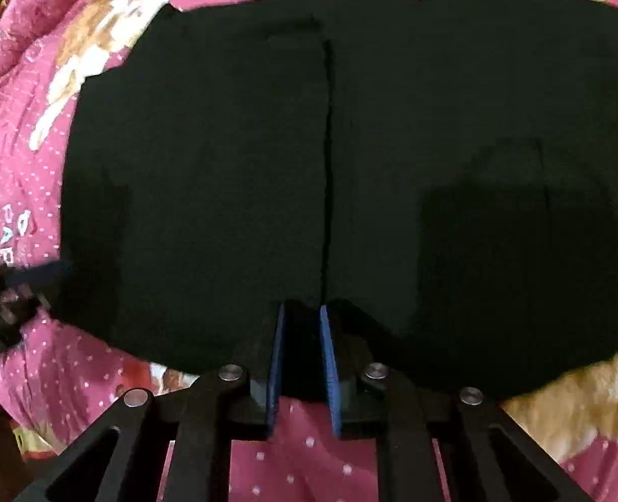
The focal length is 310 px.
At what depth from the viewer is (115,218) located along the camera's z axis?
0.513ft

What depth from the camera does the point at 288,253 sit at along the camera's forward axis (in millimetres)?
123

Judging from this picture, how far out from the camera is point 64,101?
0.21m

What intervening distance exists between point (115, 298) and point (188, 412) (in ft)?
0.41

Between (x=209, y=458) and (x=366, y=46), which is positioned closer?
(x=209, y=458)

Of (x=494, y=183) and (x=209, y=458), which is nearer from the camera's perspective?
(x=209, y=458)

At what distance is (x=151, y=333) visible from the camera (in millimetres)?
145

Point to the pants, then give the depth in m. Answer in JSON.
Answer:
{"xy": [453, 122], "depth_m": 0.105}

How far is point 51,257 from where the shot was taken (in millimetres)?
194

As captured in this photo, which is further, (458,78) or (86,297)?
(86,297)

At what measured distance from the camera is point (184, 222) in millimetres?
138

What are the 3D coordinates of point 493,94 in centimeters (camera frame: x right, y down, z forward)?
(7.7, -6.3, 9.9)

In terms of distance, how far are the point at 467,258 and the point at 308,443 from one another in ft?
0.32

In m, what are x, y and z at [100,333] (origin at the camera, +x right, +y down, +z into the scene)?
(-0.133, 0.056, 0.162)

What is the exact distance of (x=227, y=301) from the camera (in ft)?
0.43

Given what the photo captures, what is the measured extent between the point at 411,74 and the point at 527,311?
106mm

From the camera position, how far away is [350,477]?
0.10 m

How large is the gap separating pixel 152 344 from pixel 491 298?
0.528 feet
